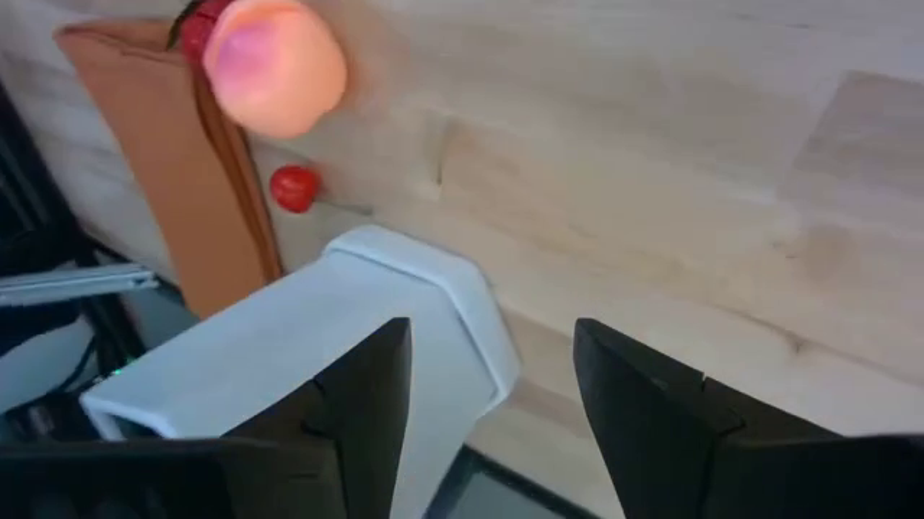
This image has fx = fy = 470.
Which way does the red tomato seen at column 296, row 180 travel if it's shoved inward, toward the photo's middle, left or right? right
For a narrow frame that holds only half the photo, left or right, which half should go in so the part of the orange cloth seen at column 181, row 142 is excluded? right
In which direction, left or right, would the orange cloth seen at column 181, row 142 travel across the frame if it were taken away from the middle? left
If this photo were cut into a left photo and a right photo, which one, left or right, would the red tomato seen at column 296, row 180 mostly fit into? left
